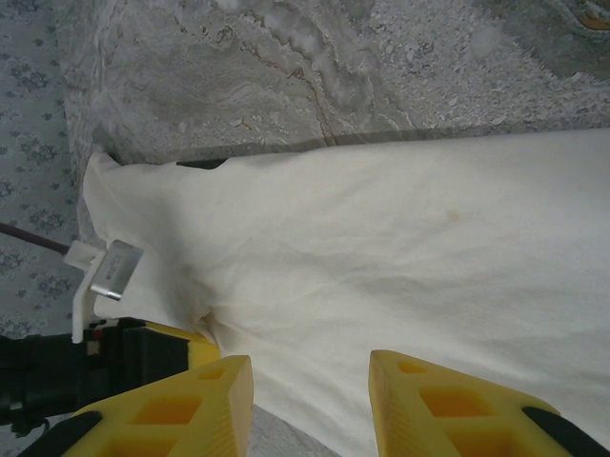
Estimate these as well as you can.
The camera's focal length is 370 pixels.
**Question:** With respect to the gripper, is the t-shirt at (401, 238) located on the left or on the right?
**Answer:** Right.

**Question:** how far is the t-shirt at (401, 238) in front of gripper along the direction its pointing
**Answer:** ~0.107 metres.

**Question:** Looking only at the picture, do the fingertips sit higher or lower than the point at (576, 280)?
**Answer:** Lower.

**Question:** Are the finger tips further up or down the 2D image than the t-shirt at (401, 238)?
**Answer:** Down.

